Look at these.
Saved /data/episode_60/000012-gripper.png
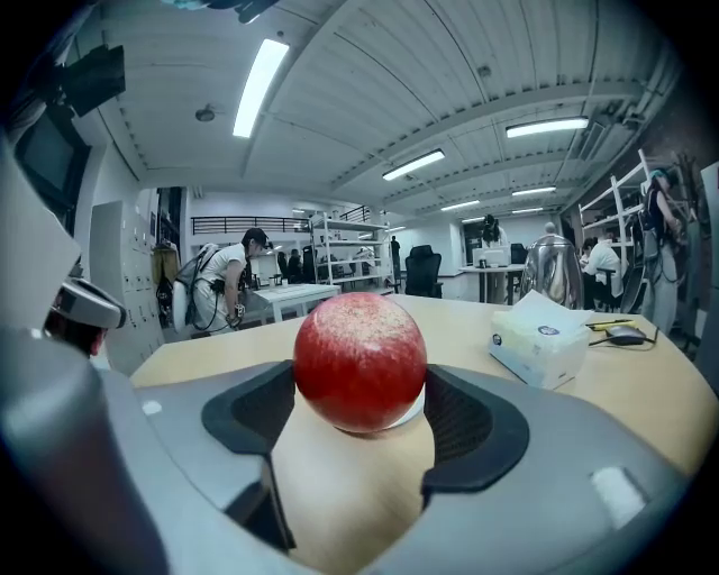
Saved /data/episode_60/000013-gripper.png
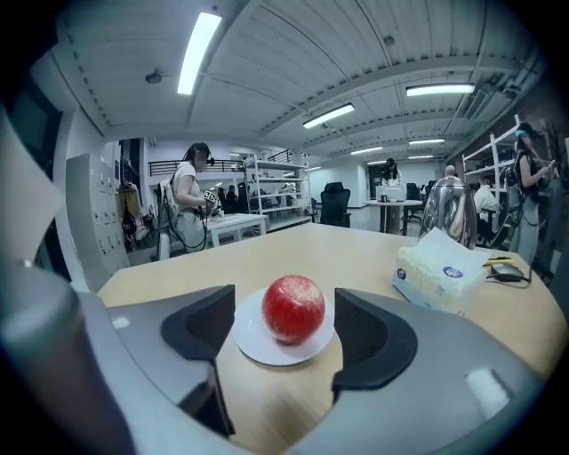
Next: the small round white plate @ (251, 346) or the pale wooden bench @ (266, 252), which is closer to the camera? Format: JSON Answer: {"value": "small round white plate"}
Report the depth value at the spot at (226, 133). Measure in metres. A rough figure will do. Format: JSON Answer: {"value_m": 2.8}
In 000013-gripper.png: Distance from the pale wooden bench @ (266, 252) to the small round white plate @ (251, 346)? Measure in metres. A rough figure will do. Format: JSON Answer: {"value_m": 0.3}
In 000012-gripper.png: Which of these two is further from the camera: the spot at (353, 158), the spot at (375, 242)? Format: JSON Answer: {"value": "spot at (375, 242)"}
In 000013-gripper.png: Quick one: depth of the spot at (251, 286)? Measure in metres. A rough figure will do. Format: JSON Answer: {"value_m": 0.3}
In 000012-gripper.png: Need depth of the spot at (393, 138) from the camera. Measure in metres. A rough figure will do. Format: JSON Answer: {"value_m": 2.2}
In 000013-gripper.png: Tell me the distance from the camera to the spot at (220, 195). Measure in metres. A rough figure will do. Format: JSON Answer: {"value_m": 4.2}
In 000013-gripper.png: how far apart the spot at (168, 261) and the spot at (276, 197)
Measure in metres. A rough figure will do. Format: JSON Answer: {"value_m": 4.1}
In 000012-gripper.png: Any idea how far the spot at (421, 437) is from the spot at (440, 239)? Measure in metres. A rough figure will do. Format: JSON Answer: {"value_m": 5.4}
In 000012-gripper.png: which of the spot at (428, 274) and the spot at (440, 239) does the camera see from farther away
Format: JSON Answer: {"value": "spot at (440, 239)"}
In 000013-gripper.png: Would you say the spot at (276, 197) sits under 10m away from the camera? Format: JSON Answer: {"value": true}
